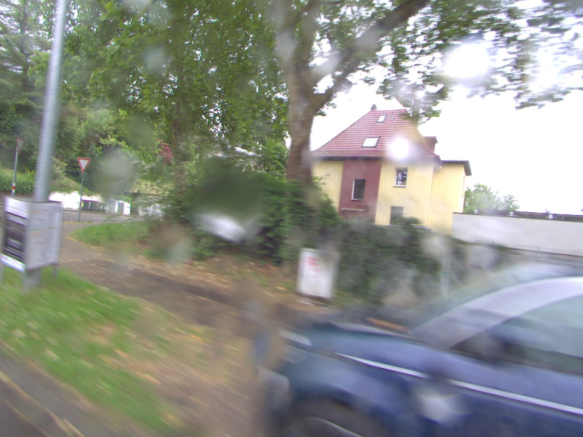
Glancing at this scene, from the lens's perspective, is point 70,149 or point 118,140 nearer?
point 70,149

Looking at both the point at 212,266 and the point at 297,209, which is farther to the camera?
the point at 212,266

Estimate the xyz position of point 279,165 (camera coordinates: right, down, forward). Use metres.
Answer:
(-0.59, -2.54, 17.87)

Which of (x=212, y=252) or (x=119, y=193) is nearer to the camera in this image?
(x=212, y=252)

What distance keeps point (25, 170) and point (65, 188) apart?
473 cm

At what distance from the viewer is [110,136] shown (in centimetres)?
5349

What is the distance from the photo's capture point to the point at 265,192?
9.63 m

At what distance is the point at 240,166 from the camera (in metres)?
11.9

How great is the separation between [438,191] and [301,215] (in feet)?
72.8

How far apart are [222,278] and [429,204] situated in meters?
22.8

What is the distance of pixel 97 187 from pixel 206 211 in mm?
31077

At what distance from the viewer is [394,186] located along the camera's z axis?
1118 inches

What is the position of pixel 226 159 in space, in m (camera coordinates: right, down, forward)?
(-1.73, -1.49, 9.49)

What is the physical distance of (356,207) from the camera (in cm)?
2944

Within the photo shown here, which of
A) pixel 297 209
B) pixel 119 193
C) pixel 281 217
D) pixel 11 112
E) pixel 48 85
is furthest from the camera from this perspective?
pixel 119 193

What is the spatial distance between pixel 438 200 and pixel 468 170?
4033mm

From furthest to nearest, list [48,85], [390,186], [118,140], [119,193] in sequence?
[118,140] > [119,193] > [390,186] > [48,85]

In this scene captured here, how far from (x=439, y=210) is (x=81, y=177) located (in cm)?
3303

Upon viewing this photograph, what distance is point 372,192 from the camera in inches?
1138

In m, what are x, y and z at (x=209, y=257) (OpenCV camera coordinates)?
(-2.27, 1.04, 9.89)

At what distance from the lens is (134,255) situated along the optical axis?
31.7 feet

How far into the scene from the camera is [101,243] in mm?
10822

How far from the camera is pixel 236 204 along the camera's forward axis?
9232 millimetres
